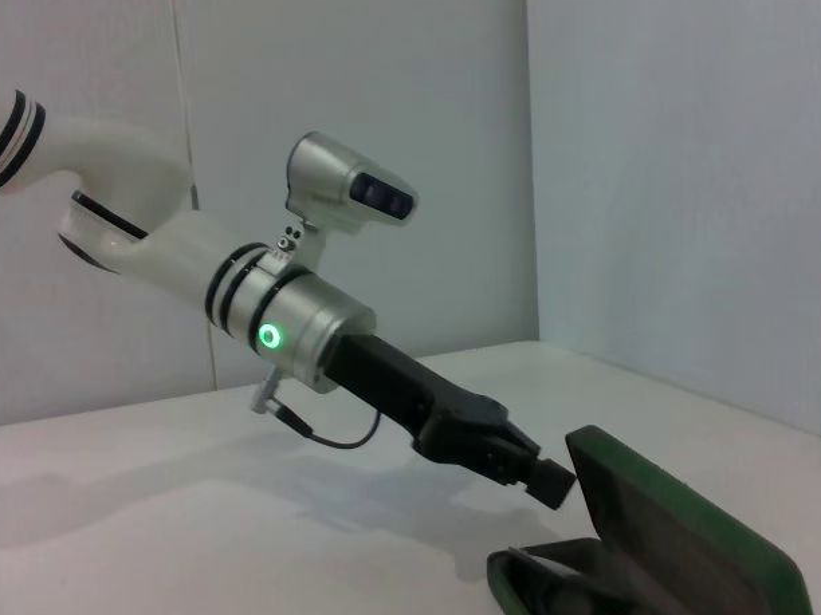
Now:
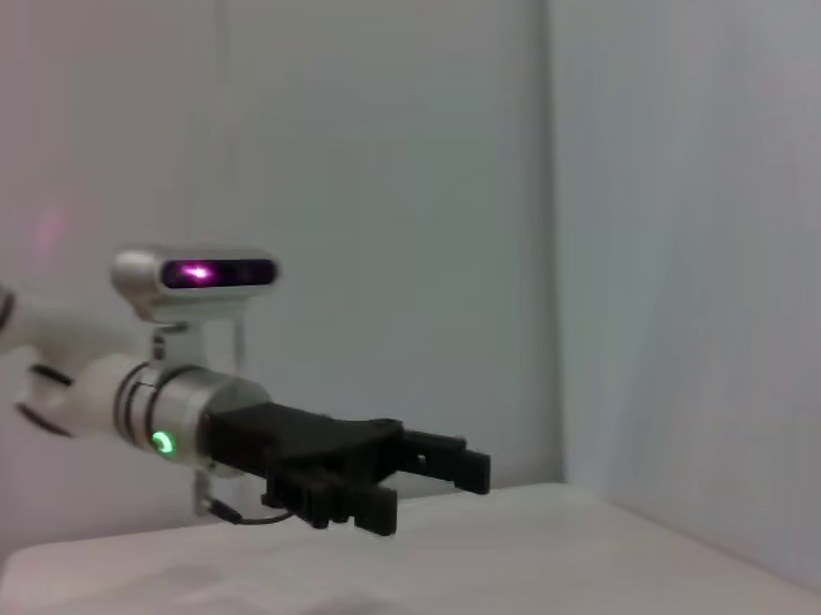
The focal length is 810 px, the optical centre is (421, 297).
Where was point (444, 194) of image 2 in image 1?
[420, 42]
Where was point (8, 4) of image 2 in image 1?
out of view
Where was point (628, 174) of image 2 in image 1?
[616, 7]
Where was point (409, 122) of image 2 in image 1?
out of view
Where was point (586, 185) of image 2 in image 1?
[571, 24]
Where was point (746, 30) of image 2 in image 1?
out of view
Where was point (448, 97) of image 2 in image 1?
out of view
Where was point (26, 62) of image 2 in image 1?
out of view
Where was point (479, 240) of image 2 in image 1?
[459, 92]
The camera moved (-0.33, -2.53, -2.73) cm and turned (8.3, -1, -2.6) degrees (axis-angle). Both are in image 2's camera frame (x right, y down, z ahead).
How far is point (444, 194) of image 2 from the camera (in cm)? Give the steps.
In image 1: (420, 42)
Lens distortion: small
Without the rotation = (420, 42) rotated by (-8.3, 1, 2.6) degrees = (443, 167)
Shift in y = 167 - 194 = -27 px
Pixels from centre = 167 - 297 = -130 px
Depth = (focal length * move down - pixels from centre * move ahead) / shift = (810 * (-2.53) - (-130) * (-2.73)) / (-27) = (-2049.3 - 354.9) / (-27) = -2404.2 / (-27) = 89.0 cm
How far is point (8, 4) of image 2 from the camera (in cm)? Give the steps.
In image 1: out of view, so can't triangulate
Estimated depth ~ 70.2 cm
